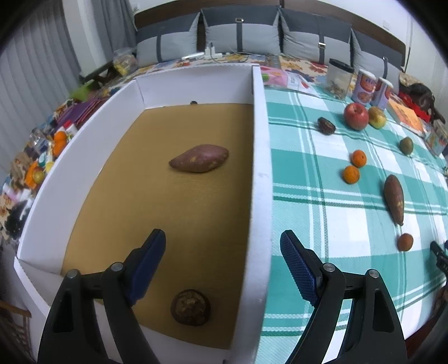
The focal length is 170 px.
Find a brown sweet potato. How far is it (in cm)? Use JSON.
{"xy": [203, 158], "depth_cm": 23.7}
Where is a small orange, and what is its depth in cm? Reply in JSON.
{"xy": [350, 175], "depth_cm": 21.9}
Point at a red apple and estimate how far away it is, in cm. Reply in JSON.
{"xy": [355, 112], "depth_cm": 27.5}
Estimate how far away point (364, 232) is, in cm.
18.1
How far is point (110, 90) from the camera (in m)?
0.87
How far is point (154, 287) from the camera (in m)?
0.17
